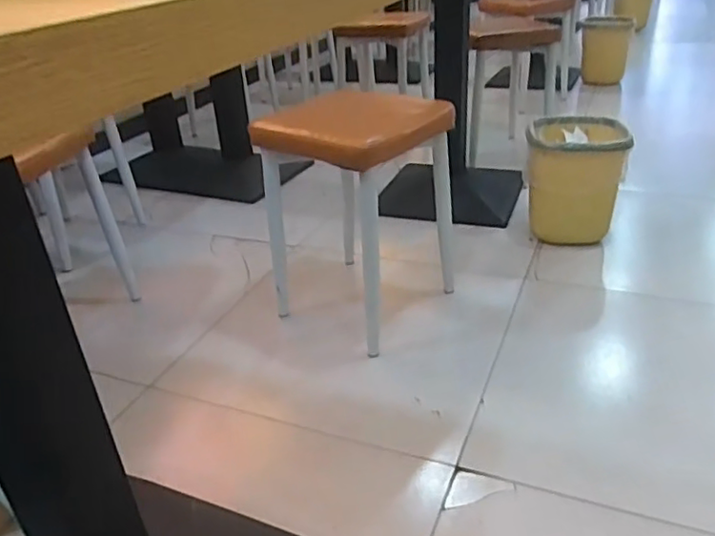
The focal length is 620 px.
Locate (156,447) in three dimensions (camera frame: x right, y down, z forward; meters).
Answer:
(-0.328, 0.294, 1.013)

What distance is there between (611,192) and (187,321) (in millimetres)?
1022

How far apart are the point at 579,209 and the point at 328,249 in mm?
639

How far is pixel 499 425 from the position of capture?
3.476 feet

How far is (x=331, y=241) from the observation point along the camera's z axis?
168.4 centimetres

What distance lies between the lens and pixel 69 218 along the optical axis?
1.874 metres

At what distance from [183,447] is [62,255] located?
0.806 meters

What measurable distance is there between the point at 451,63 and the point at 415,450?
3.649ft

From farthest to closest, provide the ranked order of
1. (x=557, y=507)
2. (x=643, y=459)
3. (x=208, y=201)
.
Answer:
(x=208, y=201) → (x=643, y=459) → (x=557, y=507)

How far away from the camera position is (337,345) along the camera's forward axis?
1270 millimetres

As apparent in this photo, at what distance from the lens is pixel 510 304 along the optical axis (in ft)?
4.472

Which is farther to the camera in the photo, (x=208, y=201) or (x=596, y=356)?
(x=208, y=201)

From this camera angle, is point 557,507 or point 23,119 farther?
point 557,507

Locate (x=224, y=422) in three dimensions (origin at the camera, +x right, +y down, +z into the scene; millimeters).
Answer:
(-233, 272, 1087)

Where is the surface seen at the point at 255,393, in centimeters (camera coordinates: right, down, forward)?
(-19.0, 23.5, 116.0)

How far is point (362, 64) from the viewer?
2.589 metres

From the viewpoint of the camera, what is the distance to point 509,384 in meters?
1.117

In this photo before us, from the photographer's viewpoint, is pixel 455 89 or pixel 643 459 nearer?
pixel 643 459

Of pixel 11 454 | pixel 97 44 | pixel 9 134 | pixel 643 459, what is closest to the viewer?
pixel 9 134

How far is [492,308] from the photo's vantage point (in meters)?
1.359

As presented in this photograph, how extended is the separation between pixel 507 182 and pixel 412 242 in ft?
1.215

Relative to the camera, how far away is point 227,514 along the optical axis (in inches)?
34.85

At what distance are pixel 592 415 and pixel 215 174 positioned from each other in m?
1.523
